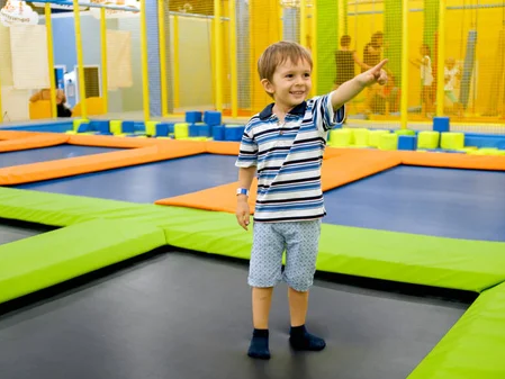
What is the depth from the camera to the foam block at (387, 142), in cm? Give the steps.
Edges: (378, 141), (397, 141)
Physical span parallel to the image plane ≈ 19.1 cm
Span in the image = 397 - 378 = 19 px
Focal length ≈ 600 px
Distance from the camera = focal length · physical span / span in the image = 600 · 19.1 / 19 = 603.2 cm
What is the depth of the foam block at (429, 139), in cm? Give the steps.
Edges: (416, 140), (439, 140)
Physical span parallel to the image plane ≈ 23.3 cm
Span in the image = 439 - 416 = 23 px
Distance from the camera = focal length · physical span / span in the image = 600 · 23.3 / 23 = 607.8 cm
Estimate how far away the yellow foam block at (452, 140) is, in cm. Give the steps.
Edges: (439, 141), (464, 141)
Physical span parallel to the image plane ≈ 25.0 cm
Span in the image = 464 - 439 = 25 px
Distance from the camera = focal length · physical span / span in the image = 600 · 25.0 / 25 = 600.0 cm
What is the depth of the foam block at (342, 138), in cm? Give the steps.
Edges: (329, 137), (353, 137)
Physical span parallel to the image plane ≈ 25.4 cm
Span in the image = 353 - 329 = 24 px
Distance from the camera = focal length · physical span / span in the image = 600 · 25.4 / 24 = 635.0 cm
